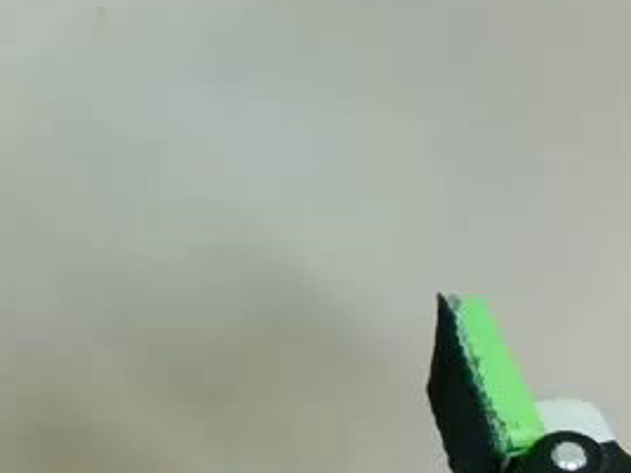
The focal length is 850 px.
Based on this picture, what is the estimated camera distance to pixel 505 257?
0.273m

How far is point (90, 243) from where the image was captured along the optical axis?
0.771ft

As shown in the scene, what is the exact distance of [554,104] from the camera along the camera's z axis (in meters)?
0.278

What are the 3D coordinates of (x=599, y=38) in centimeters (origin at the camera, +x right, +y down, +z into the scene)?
(10.1, -6.6, 28.4)

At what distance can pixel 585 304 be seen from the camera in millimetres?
282

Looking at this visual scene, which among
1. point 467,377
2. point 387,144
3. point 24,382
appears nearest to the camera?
point 467,377

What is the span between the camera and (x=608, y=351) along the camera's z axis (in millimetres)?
286

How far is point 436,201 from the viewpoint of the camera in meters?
0.265

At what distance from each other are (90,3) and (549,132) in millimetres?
153

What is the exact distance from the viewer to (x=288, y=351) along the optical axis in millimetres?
252

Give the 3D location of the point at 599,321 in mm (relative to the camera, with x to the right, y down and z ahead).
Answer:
(98, 30, 284)

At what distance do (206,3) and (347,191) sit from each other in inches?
2.75

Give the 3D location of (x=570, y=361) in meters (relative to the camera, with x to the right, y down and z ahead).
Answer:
(0.087, 0.043, 0.281)

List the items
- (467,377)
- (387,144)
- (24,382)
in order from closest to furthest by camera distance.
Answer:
1. (467,377)
2. (24,382)
3. (387,144)

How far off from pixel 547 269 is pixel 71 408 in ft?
0.510

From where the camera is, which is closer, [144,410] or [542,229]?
[144,410]

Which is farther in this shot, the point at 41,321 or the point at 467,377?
the point at 41,321

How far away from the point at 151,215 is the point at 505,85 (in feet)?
0.396

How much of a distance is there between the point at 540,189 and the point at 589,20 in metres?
0.063

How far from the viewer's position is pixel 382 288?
26.0 cm

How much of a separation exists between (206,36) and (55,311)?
0.091 m

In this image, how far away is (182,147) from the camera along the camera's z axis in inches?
9.54

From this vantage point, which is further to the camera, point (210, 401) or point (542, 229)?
point (542, 229)
